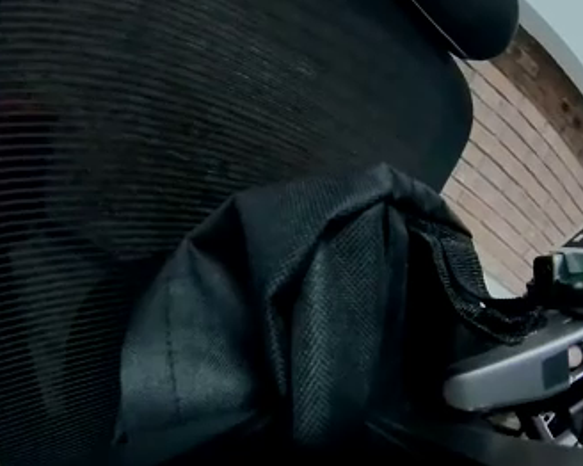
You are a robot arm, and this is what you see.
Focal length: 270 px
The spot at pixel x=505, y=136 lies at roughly 673 millimeters from the camera.
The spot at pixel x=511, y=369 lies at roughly 95 millimeters from the camera.
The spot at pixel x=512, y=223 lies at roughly 752 millimeters from the camera.
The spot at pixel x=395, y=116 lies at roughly 255 millimeters from the camera.
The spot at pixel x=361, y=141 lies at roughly 245 millimeters from the camera.
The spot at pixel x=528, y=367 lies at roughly 92 millimeters from the camera.
